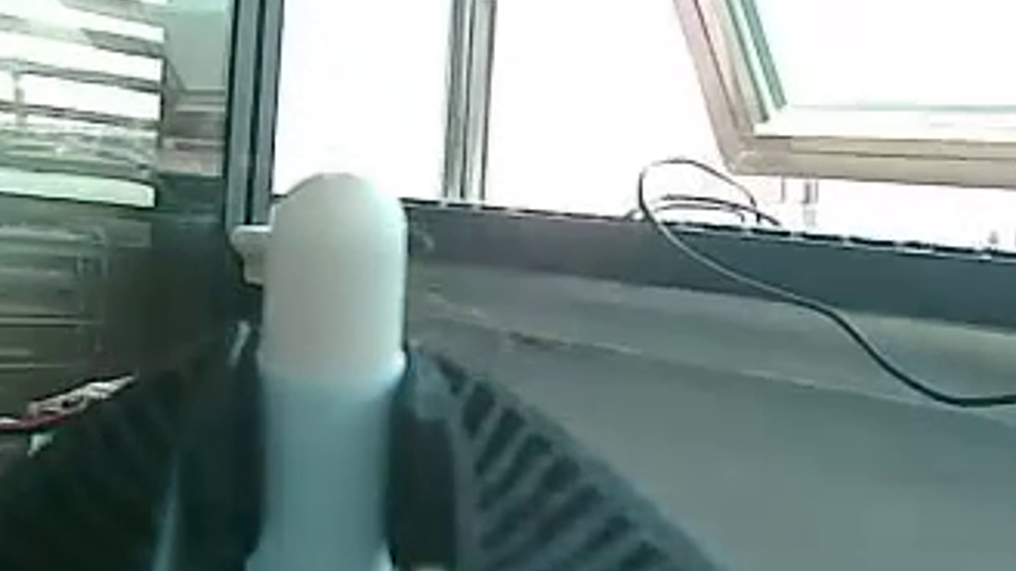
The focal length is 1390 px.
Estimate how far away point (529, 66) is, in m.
1.005
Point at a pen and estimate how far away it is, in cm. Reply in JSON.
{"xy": [319, 418], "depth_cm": 12.1}
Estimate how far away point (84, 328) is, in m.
0.797
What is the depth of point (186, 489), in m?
0.107
